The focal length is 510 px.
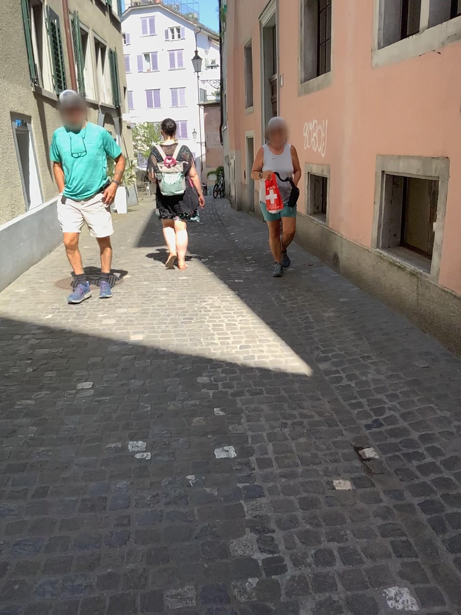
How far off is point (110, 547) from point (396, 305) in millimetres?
2912

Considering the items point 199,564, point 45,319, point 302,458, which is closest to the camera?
point 199,564

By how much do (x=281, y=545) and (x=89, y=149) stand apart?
3.74 meters

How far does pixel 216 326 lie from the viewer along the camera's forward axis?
13.3ft

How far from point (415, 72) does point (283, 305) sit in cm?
204

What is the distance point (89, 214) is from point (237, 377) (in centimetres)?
248

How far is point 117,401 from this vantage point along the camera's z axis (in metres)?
2.85

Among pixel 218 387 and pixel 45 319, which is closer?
pixel 218 387

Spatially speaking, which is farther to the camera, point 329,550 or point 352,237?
point 352,237

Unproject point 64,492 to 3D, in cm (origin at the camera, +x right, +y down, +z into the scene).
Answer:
(-68, 76, 209)

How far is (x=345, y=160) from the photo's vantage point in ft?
15.7

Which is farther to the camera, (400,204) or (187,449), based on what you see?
(400,204)

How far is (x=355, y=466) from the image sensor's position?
228 cm

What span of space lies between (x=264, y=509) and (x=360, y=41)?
407cm

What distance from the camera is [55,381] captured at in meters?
3.07

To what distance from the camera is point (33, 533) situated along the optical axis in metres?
1.87

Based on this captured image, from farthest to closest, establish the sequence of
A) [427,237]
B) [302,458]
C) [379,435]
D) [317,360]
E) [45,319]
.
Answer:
[427,237]
[45,319]
[317,360]
[379,435]
[302,458]

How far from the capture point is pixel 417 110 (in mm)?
3484

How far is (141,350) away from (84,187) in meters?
1.80

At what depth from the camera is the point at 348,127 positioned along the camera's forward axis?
471 centimetres

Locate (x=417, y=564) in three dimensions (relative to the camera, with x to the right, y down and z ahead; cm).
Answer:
(64, 88, 175)

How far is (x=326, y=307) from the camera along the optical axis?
4352 mm

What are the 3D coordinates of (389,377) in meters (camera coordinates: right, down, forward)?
(0.93, 0.42, 3.04)
